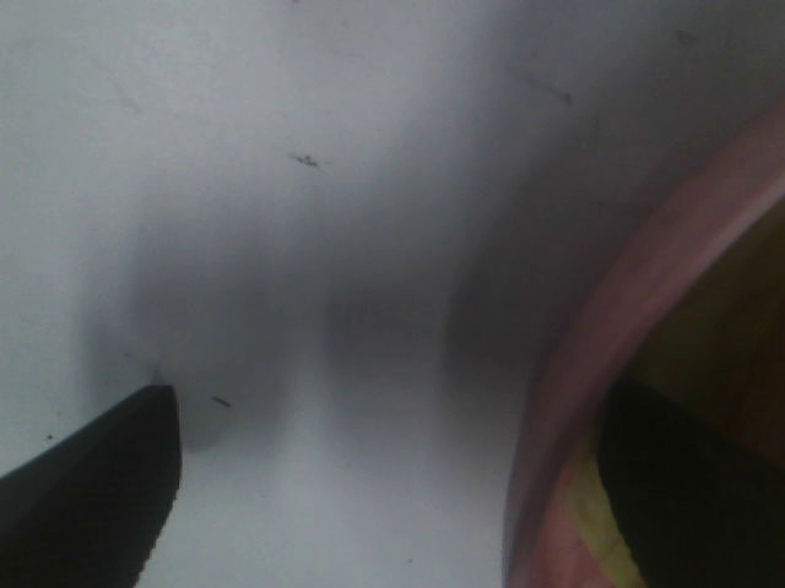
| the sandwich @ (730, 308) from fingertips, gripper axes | 62 mm to the right, 25 mm up, 2 mm forward. |
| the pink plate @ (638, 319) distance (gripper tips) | 51 mm. |
